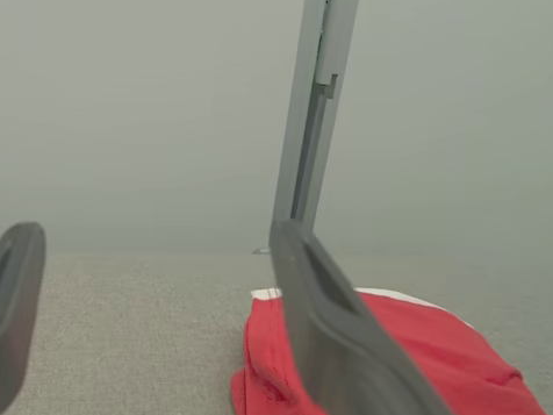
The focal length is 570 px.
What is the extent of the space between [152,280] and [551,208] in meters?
0.750

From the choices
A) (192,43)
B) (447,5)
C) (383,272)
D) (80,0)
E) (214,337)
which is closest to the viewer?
(214,337)

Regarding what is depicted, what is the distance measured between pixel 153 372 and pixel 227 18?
0.523 meters

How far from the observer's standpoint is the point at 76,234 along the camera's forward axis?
745mm

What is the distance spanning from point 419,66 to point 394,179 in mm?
166

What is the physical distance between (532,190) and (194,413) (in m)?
0.797

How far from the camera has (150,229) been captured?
78.1cm

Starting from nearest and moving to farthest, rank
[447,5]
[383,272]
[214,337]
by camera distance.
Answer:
[214,337], [383,272], [447,5]

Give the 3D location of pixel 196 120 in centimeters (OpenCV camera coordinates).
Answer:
(-10.8, -11.6, 75.7)

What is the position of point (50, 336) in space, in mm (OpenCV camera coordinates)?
(-147, 85, 352)

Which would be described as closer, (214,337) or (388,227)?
(214,337)

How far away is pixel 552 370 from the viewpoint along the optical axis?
0.423 metres

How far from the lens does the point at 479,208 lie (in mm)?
955

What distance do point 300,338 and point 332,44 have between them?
0.756 metres

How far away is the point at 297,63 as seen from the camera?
2.589 ft

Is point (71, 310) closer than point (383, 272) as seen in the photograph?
Yes

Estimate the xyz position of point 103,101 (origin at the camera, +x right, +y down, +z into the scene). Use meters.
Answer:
(-0.222, -0.135, 0.705)

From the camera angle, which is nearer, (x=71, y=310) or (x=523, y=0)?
(x=71, y=310)

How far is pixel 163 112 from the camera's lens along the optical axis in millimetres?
738

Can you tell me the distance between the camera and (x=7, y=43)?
0.641 m

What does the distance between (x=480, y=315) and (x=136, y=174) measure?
0.454 meters

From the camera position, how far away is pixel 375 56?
0.823 metres

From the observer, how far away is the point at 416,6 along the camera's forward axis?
81.3 centimetres
